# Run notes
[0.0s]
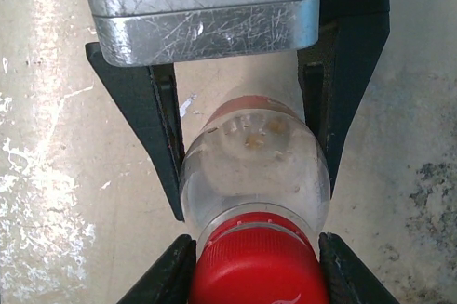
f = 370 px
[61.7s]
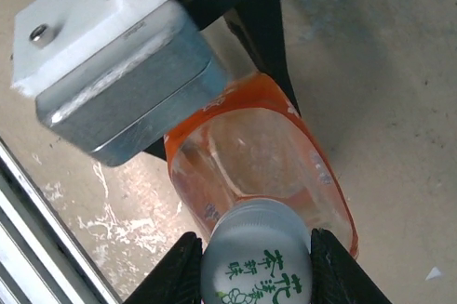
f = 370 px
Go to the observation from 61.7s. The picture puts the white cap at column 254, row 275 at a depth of 9 centimetres.
